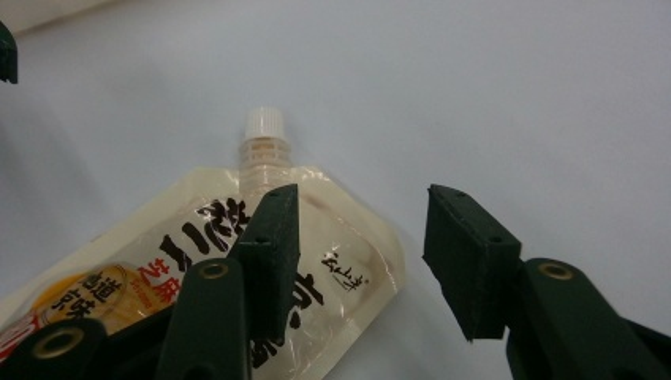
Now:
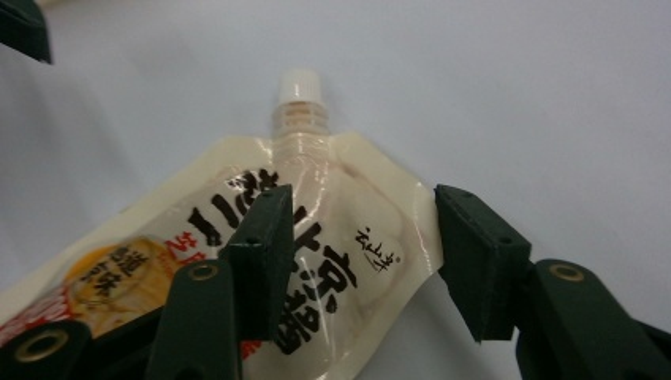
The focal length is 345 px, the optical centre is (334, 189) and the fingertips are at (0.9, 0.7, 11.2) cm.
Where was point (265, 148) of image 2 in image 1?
[232, 178]
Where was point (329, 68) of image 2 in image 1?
[291, 105]
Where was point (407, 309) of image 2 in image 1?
[372, 326]
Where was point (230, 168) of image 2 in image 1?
[199, 197]
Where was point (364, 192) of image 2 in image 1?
[329, 220]
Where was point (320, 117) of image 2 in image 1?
[283, 152]
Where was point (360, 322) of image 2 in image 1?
[325, 336]
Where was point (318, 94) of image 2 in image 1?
[282, 130]
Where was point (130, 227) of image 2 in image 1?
[101, 255]
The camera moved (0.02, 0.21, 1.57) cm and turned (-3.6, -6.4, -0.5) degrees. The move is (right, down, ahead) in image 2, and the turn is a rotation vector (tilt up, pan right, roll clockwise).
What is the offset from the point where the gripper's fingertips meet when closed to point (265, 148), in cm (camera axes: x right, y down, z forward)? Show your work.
In image 1: (232, 178)
Lens distortion: small
With the camera's turn undone = (232, 178) rotated by (3.6, 6.4, 0.5) degrees = (273, 156)
Disparity in x = 273 - 265 = 8 px, too small to triangulate
Depth ≈ 13.0 cm
Right of the camera = (x - centre x) × depth / focal length = (265 - 334) × 13.0 / 345 = -2.6 cm
Down from the camera = (y - centre y) × depth / focal length = (148 - 189) × 13.0 / 345 = -1.5 cm
Offset = (right, down, depth) - fingertips = (-2.6, -1.5, 13.0) - (0.9, 0.7, 11.2) = (-3.5, -2.2, 1.8) cm
If I closed now, would that point be between the fingertips? no
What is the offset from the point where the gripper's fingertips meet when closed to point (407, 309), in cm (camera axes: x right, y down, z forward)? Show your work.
In image 1: (372, 326)
Lens distortion: small
With the camera's turn undone = (372, 326) rotated by (3.6, 6.4, 0.5) degrees = (409, 304)
Disparity in y = 304 - 309 = -5 px, too small to triangulate
Depth ≈ 10.9 cm
Right of the camera = (x - centre x) × depth / focal length = (407 - 334) × 10.9 / 345 = 2.3 cm
Down from the camera = (y - centre y) × depth / focal length = (309 - 189) × 10.9 / 345 = 3.8 cm
Offset = (right, down, depth) - fingertips = (2.3, 3.8, 10.9) - (0.9, 0.7, 11.2) = (1.4, 3.1, -0.3) cm
If I closed now, would that point be between the fingertips? no
